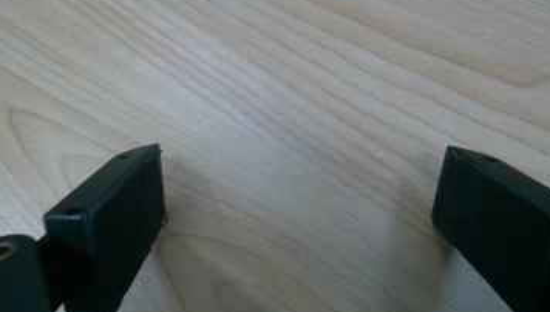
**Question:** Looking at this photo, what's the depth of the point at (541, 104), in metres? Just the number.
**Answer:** 0.122

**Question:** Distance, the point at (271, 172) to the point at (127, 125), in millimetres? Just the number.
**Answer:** 53

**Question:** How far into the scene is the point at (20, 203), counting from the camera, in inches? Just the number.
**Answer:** 4.0

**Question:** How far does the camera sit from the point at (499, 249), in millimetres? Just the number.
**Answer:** 70

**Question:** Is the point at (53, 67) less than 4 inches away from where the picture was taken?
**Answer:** no

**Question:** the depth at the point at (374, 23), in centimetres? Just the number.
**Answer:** 13.9

